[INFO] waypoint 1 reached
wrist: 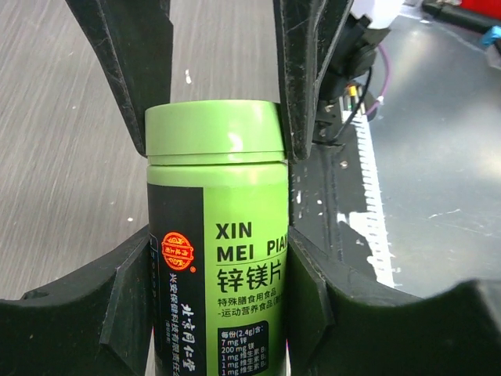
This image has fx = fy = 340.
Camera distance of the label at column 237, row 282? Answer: 8.2 centimeters
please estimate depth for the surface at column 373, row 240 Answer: 44.9 centimeters
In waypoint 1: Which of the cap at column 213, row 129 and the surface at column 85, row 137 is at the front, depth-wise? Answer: the cap at column 213, row 129
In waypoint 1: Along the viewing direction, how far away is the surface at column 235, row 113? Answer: 9.6 centimeters
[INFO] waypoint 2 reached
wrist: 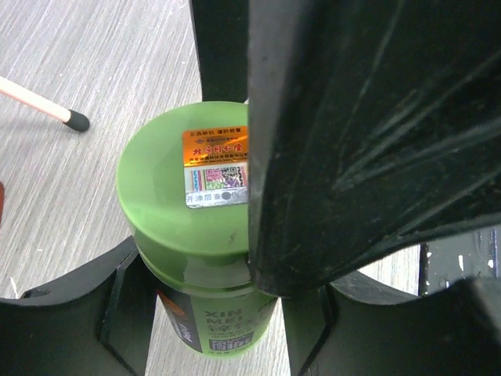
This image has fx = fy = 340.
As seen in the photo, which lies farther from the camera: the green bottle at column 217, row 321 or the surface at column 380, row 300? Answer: the green bottle at column 217, row 321
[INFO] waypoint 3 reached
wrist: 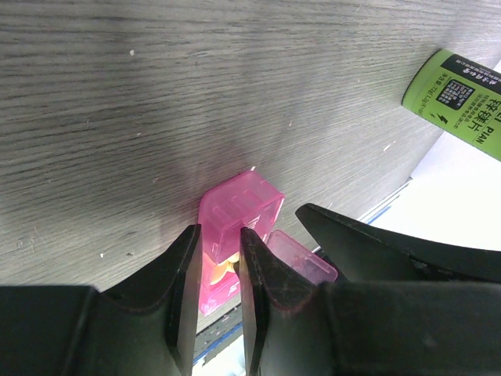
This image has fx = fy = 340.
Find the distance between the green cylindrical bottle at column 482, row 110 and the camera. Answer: 23.6 centimeters
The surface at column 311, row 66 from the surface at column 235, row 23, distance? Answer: 5.6 centimeters
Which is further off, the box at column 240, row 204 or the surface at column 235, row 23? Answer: the box at column 240, row 204
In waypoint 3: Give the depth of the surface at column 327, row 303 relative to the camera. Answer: 3.4 centimeters
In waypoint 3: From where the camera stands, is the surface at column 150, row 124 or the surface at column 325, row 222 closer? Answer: the surface at column 150, row 124
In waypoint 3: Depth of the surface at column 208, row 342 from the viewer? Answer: 33.5 centimeters
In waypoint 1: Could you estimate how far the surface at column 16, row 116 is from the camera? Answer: 39.6 centimeters
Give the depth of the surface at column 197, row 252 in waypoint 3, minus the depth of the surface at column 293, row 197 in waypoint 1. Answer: -32.6 centimeters
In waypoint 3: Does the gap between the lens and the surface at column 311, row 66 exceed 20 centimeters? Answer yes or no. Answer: no
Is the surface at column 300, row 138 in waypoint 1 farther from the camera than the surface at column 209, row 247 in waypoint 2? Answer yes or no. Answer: yes
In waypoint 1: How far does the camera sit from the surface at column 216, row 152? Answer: 9.5 centimeters
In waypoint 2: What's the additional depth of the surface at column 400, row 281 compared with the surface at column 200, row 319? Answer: 22.5 centimeters
